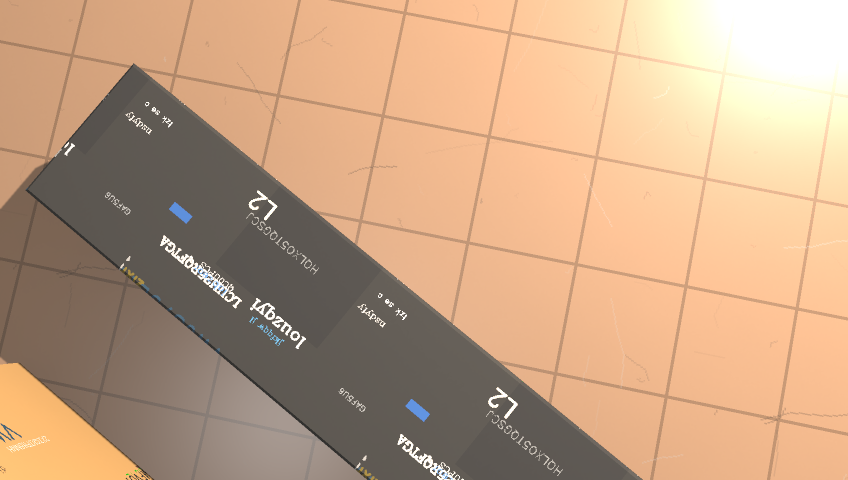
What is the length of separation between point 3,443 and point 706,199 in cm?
20.3

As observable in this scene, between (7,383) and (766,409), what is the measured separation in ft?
0.713

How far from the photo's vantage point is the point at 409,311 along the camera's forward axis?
0.219 metres

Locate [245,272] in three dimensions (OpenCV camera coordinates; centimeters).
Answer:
(-4.6, 0.8, 22.1)

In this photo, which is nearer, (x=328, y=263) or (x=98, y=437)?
(x=328, y=263)

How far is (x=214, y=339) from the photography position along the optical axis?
220 mm

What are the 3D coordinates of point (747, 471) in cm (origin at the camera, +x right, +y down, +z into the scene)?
(9.4, 6.7, 24.8)

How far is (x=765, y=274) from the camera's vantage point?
25.4 centimetres

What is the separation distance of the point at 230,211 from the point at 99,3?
95 mm

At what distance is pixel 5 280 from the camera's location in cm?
26.0

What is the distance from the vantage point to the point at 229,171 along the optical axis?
224 millimetres

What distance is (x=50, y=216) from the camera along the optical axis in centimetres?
26.2

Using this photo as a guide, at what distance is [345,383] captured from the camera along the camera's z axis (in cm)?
21.8

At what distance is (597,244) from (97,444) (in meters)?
0.157

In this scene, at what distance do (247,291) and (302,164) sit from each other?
5.5cm

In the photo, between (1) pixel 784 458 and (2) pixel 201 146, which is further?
(1) pixel 784 458

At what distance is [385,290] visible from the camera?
22.0cm

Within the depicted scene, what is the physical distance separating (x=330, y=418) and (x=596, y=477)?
0.069 m

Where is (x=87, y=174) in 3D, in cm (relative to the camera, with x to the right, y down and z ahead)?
(-8.9, -1.7, 22.5)

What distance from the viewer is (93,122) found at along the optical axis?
0.743 ft
